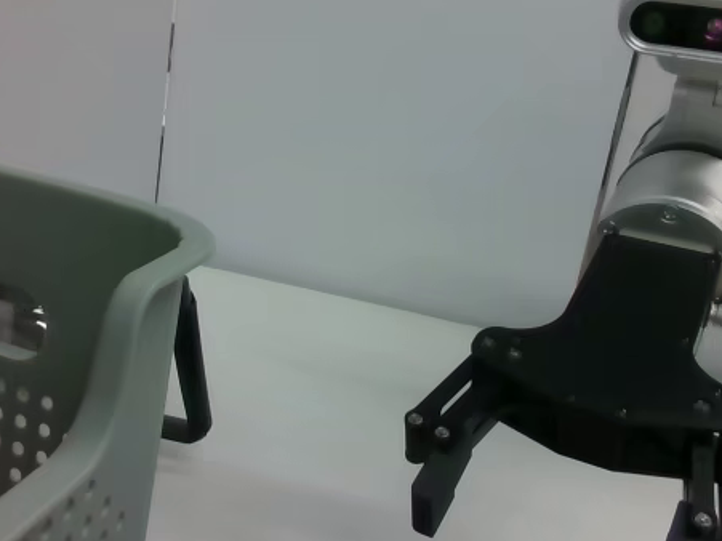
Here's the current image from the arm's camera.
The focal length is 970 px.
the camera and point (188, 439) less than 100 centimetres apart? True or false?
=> true
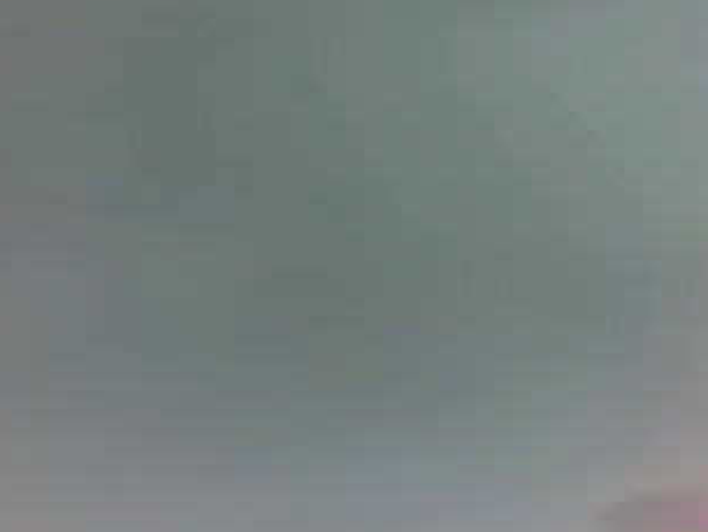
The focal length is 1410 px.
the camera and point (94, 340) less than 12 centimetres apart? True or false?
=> false
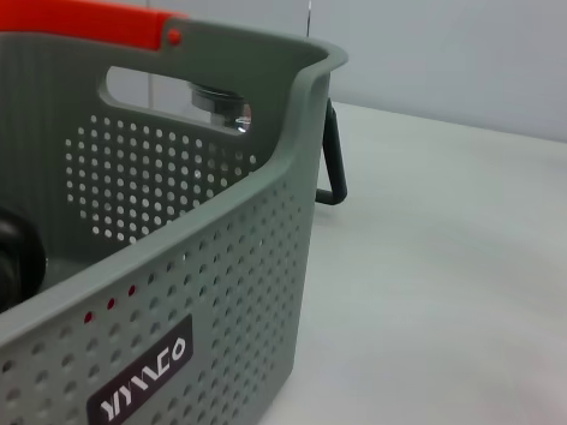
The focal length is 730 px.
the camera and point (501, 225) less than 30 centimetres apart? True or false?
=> false
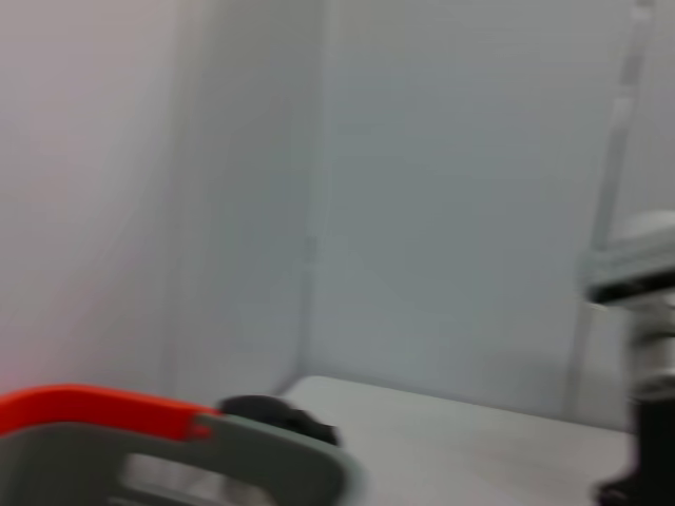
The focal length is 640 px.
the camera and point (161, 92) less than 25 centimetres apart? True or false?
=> false
